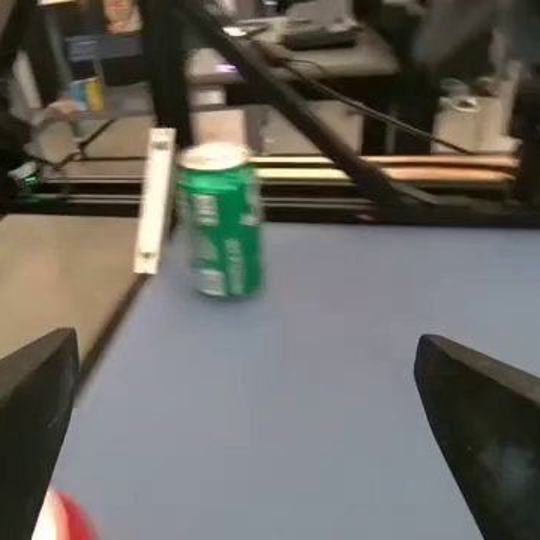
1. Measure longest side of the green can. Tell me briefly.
Looks like 130 mm.
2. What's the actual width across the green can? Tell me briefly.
The green can: about 59 mm.
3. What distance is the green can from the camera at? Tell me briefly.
374 mm, roughly.
